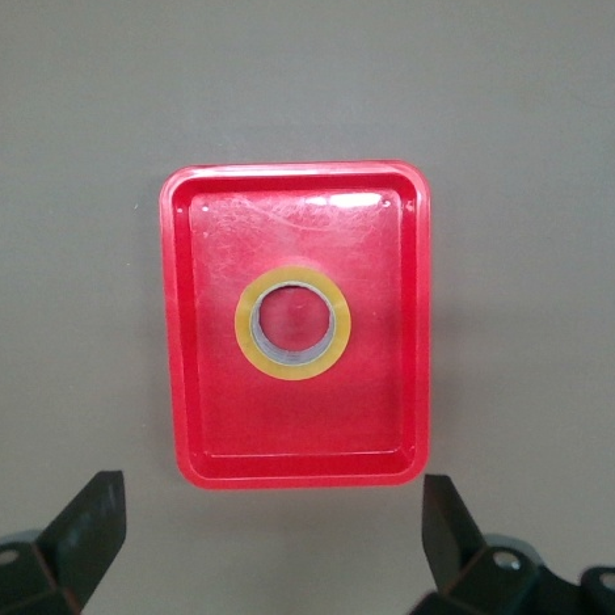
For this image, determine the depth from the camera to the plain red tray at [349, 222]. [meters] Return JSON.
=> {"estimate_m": 0.522}
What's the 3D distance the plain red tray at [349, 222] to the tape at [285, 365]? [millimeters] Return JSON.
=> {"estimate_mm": 160}
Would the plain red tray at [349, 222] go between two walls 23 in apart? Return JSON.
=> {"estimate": true}
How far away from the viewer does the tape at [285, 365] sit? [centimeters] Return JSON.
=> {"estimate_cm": 49.2}
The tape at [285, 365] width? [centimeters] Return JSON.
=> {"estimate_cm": 11.1}
